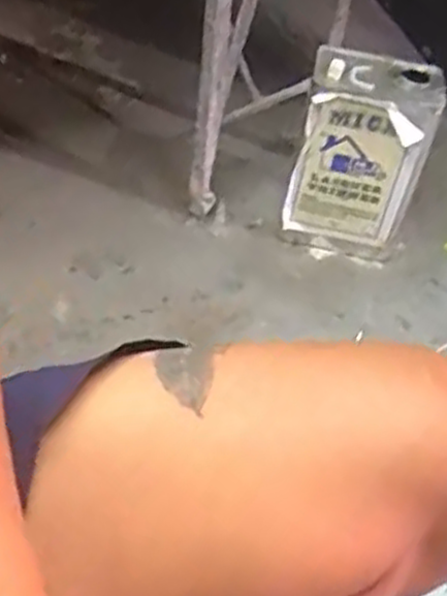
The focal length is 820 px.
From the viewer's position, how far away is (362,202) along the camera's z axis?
1.03 m

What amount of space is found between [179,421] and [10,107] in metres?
0.99

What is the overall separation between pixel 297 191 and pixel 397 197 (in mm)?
124

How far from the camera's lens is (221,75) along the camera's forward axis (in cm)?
95.3

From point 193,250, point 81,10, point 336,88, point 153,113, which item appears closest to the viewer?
point 336,88

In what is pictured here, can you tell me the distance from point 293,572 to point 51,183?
0.86 m

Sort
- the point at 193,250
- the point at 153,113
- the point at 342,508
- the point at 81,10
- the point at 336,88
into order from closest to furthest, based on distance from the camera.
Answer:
the point at 342,508 < the point at 336,88 < the point at 193,250 < the point at 153,113 < the point at 81,10

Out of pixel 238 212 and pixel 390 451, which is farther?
pixel 238 212

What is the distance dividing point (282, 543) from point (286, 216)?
0.72 meters

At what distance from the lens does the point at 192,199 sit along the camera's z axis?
1.11 meters

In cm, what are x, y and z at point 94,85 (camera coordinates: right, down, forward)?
(-21.2, -35.0, 132.1)

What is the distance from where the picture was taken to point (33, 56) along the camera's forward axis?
1.37m

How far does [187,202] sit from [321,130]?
0.731 feet

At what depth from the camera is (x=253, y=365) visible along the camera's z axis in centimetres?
41.8

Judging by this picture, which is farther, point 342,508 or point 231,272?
point 231,272

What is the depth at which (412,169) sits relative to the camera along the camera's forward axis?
100.3cm

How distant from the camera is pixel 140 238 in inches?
42.16

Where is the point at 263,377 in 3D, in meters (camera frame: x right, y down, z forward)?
(0.020, 0.039, 0.412)

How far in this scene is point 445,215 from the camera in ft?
4.04

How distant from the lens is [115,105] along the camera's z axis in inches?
50.20

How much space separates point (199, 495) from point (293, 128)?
3.162 ft

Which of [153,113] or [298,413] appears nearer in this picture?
[298,413]

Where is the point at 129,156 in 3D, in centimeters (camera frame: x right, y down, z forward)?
(-13.8, -20.7, 118.7)
